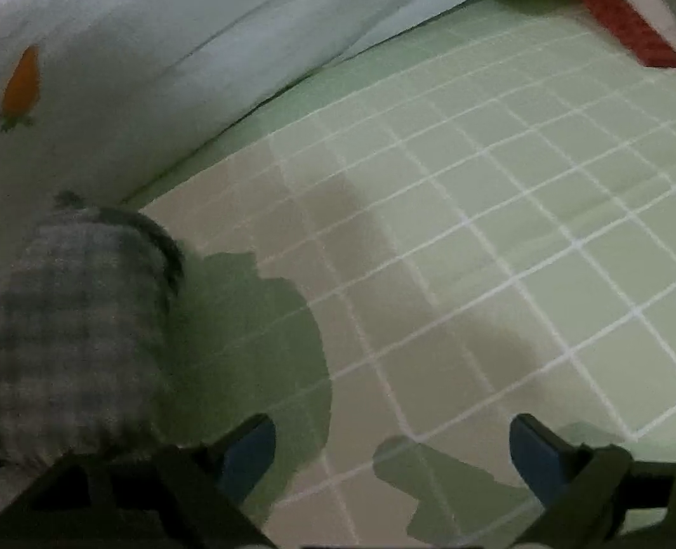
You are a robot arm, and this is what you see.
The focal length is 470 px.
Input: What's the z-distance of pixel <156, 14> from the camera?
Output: ~11.5 inches
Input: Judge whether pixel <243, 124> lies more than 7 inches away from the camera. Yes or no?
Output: yes
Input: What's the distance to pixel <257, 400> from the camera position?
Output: ~8.4 inches
